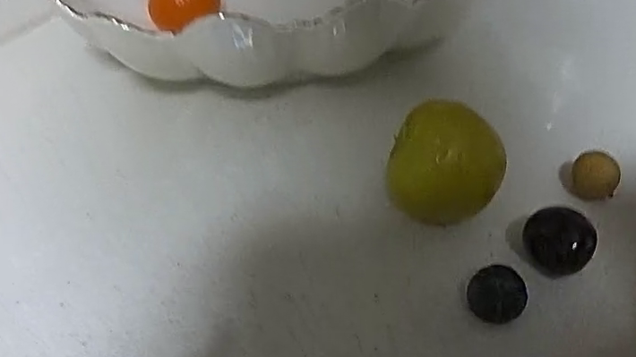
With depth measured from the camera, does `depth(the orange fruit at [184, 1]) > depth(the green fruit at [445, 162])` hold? yes
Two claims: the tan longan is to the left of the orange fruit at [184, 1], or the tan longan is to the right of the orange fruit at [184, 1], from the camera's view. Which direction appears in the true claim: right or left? right
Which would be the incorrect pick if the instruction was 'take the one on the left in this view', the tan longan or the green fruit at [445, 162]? the tan longan
